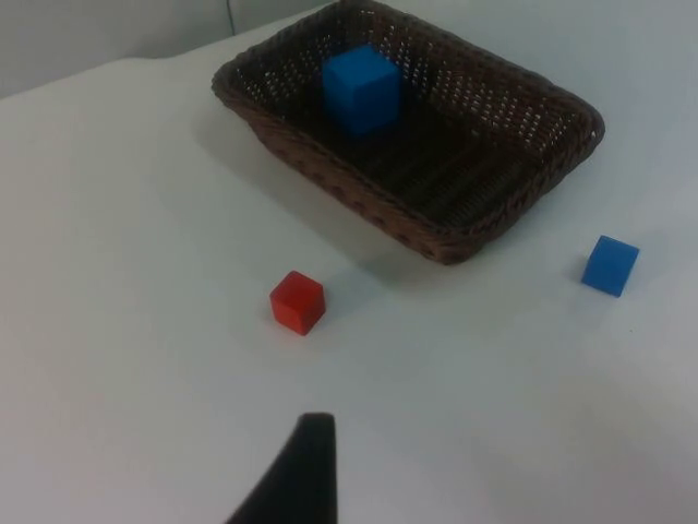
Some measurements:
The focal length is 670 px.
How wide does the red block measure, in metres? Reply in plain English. 0.041 m wide.
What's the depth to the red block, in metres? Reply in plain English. Its depth is about 0.462 m.
